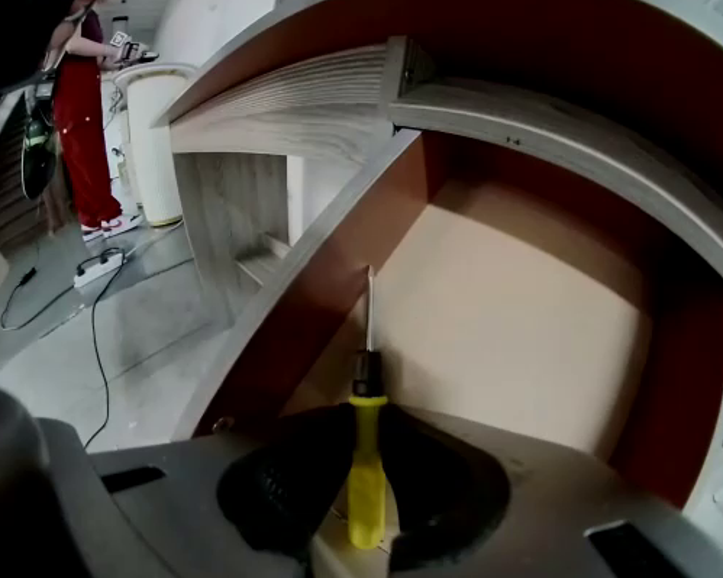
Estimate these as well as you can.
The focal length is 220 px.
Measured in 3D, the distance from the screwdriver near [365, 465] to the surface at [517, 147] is 16 centimetres.
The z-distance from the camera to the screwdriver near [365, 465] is 9 centimetres.
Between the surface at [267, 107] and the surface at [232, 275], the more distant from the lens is the surface at [232, 275].
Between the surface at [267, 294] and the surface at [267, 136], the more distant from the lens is the surface at [267, 136].
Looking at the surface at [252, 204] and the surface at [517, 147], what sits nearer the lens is the surface at [517, 147].
